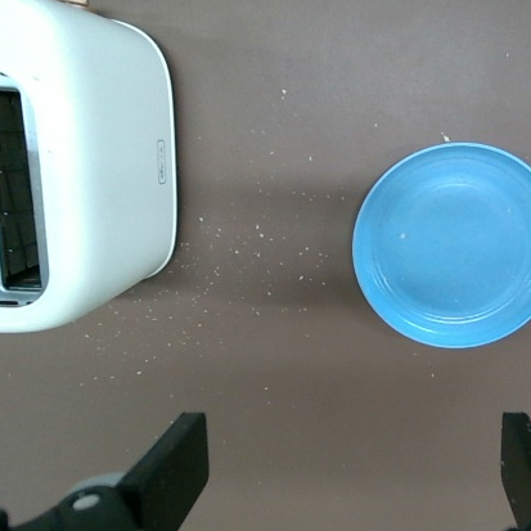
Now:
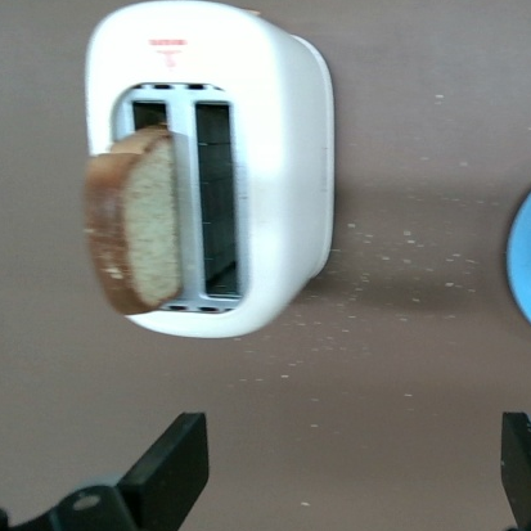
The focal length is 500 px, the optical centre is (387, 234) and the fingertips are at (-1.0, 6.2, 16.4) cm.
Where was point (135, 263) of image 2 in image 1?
out of view
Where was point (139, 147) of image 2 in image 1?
out of view
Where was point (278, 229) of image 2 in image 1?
[80, 221]
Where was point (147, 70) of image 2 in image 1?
out of view
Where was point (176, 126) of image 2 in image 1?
out of view
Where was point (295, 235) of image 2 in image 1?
[104, 228]
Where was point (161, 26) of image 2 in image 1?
out of view
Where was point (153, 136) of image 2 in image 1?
out of view
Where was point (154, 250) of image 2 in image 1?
out of view
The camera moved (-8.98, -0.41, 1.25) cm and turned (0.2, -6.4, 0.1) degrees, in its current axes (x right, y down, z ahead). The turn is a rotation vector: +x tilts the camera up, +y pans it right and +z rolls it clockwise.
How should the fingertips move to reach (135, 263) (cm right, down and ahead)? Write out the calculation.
Match in image 1: out of view, so can't triangulate
Depth by eye ≈ 27.7 cm
Right of the camera = (x - centre x) * depth / focal length = (135 - 387) * 27.7 / 500 = -14.0 cm
Down from the camera = (y - centre y) * depth / focal length = (263 - 234) * 27.7 / 500 = 1.6 cm
From the fingertips = (right, down, depth) - fingertips = (-14.0, 1.6, 27.7) - (-1.0, 6.2, 16.4) = (-13.0, -4.6, 11.3) cm
Between the fingers? no
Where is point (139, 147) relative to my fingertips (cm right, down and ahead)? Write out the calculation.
Match in image 1: out of view, so can't triangulate
Depth by eye ≈ 28.5 cm
Right of the camera ≈ -14.3 cm
Down from the camera ≈ -5.0 cm
From the fingertips = (right, down, depth) - fingertips = (-14.3, -5.0, 28.5) - (-1.0, 6.2, 16.4) = (-13.3, -11.2, 12.1) cm
Between the fingers? no
